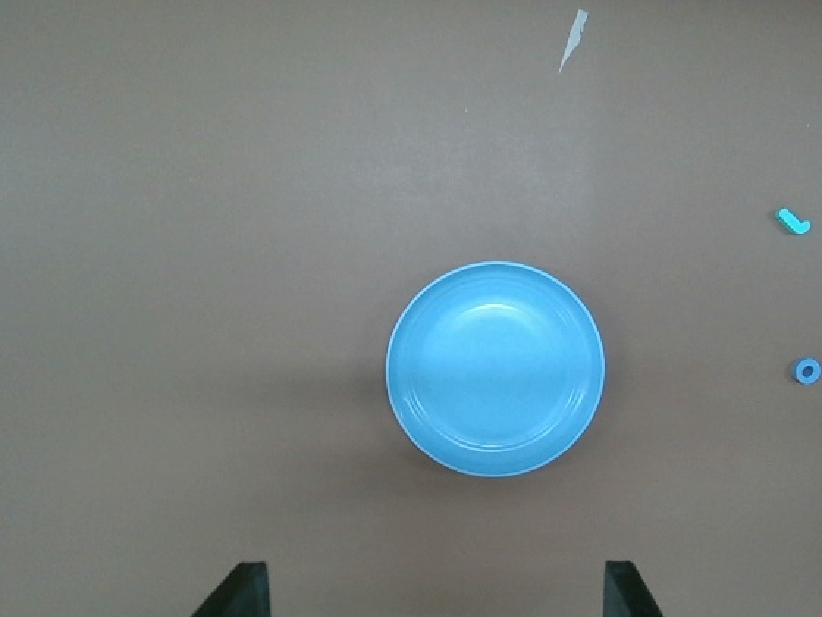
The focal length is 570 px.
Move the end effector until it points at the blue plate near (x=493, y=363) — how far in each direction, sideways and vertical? Right by 0.028 m; up by 0.026 m
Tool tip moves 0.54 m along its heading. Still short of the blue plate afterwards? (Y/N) N
